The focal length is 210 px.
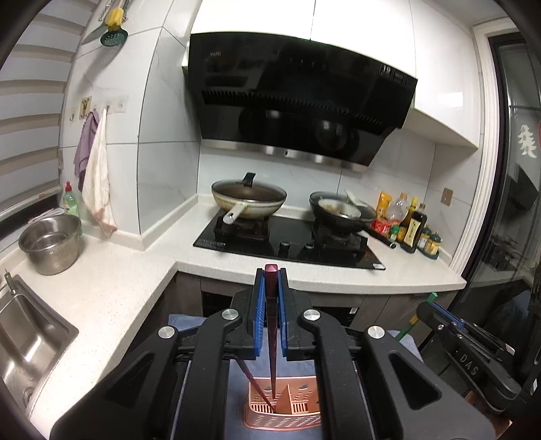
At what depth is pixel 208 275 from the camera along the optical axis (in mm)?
629

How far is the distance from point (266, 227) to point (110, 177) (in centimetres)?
67.3

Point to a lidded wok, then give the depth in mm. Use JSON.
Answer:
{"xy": [248, 200], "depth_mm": 779}

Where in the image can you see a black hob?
(287, 240)

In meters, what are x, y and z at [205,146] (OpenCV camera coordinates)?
(-0.362, -0.401, 1.055)

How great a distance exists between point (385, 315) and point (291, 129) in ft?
3.045

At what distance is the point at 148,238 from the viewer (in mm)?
635

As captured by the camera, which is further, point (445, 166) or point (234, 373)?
point (445, 166)

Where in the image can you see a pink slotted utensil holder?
[287, 411]

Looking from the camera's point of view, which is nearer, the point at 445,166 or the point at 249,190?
the point at 249,190

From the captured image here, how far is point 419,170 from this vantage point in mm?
1068

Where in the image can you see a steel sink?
[24, 342]

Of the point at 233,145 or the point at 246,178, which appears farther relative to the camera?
the point at 233,145

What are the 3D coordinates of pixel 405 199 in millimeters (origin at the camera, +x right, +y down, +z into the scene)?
(799, -122, 1043)

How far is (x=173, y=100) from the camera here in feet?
2.069

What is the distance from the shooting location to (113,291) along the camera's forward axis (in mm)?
408

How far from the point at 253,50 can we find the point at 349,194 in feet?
2.283

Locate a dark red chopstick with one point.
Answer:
[271, 325]

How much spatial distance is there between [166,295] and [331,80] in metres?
0.943

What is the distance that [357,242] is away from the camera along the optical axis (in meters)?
0.915

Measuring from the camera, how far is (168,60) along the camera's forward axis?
1.604ft

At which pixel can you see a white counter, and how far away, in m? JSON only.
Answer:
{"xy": [112, 288], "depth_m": 0.418}

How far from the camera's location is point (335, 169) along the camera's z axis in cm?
109.3
